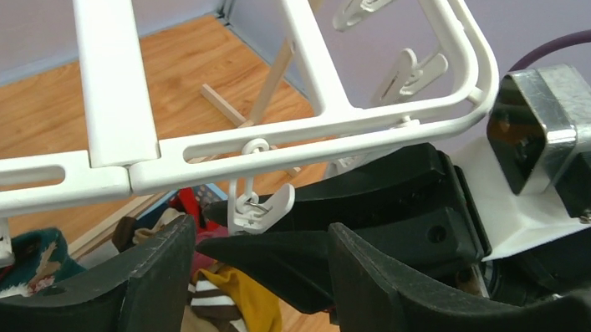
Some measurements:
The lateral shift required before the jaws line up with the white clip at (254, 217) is 0.4 centimeters to the left.
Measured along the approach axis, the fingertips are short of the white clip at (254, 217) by 2.2 centimeters.
